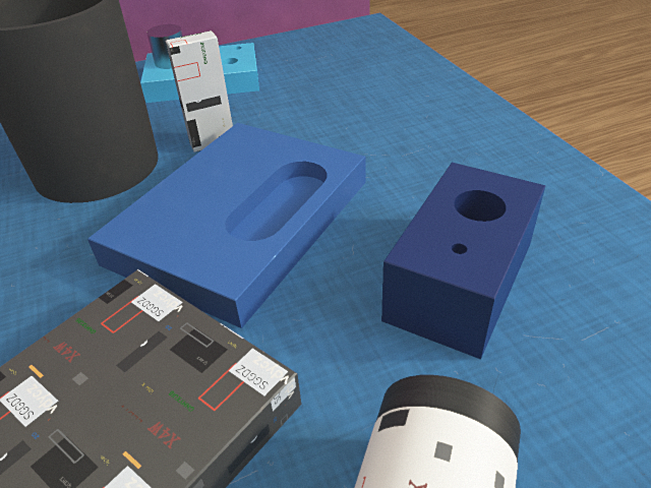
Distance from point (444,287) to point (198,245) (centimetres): 14.7
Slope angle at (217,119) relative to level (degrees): 90
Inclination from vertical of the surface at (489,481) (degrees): 52
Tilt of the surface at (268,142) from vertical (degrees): 90
